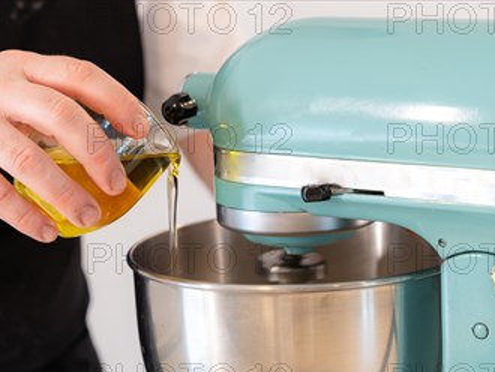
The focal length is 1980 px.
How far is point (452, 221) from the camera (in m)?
1.24
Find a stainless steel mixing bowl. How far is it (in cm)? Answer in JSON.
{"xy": [290, 354], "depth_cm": 128.8}
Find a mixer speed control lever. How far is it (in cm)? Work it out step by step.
Position in the image: (332, 191)
Edge pixels: (302, 192), (383, 192)
Size in pixels = 383 − 302 = 81 px
Real size ≈ 5.1 cm
Depth = focal length × real size / size in pixels = 1980 × 5.1 / 81 = 124.7 cm
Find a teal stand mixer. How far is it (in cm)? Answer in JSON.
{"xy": [408, 308], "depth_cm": 130.1}
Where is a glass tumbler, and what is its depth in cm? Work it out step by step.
Position in the image: (132, 162)
Edge pixels: (39, 207), (176, 141)
Size in pixels = √((176 − 39)² + (207 − 141)²) = 152 px
Real size ≈ 10.0 cm
Depth = focal length × real size / size in pixels = 1980 × 10.0 / 152 = 130.3 cm
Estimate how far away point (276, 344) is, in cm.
128.7
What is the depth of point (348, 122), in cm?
123.9
